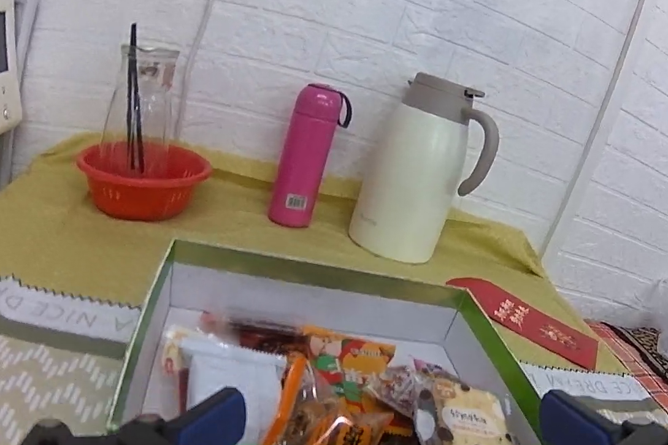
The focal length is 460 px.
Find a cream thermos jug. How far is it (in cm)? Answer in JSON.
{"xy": [422, 168], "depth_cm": 58.8}
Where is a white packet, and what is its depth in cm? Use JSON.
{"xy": [235, 371], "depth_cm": 28.1}
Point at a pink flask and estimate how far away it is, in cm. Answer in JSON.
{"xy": [303, 155], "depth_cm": 58.4}
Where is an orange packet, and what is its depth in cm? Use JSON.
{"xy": [348, 434], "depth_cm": 24.2}
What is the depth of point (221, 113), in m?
0.597
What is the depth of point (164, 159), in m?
0.510
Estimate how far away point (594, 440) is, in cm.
10.4
